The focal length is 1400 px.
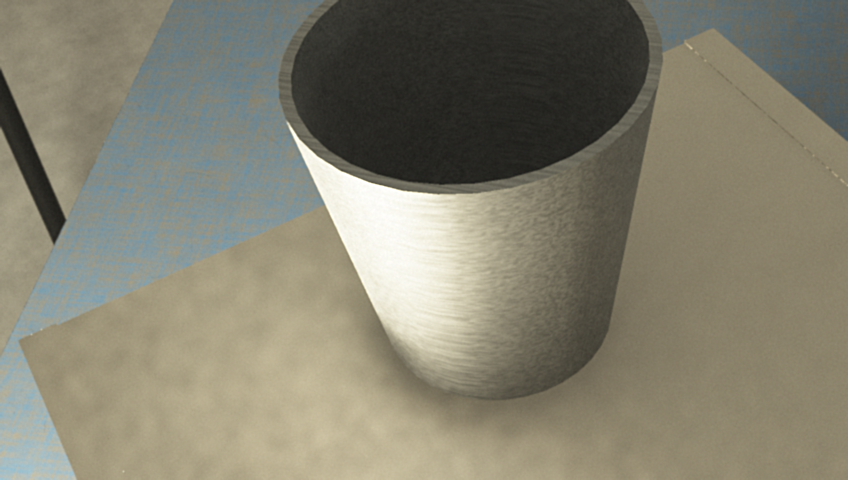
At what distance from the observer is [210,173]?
3.572 feet

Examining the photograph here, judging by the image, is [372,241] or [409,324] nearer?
[372,241]

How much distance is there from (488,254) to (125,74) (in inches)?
80.11

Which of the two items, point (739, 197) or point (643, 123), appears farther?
point (739, 197)

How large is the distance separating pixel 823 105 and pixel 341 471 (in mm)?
786

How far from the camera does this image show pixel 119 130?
1.137 metres

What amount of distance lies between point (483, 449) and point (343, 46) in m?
0.109

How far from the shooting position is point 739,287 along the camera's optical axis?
1.276 ft

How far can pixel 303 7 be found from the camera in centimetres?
122.3

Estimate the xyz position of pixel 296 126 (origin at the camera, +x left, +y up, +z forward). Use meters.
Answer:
(0.029, 0.026, 0.319)

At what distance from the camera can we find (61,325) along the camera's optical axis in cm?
40.9

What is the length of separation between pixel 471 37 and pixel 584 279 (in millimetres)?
76

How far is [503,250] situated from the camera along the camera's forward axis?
0.315m

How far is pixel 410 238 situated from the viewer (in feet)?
1.034

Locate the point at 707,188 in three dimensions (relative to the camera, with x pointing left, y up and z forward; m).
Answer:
(-0.084, 0.015, 0.416)

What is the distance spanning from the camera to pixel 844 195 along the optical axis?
40.8 centimetres

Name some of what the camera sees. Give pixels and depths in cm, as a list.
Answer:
- cup [475,116]: 38.7 cm

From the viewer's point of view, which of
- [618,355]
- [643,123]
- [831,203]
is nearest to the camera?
[643,123]
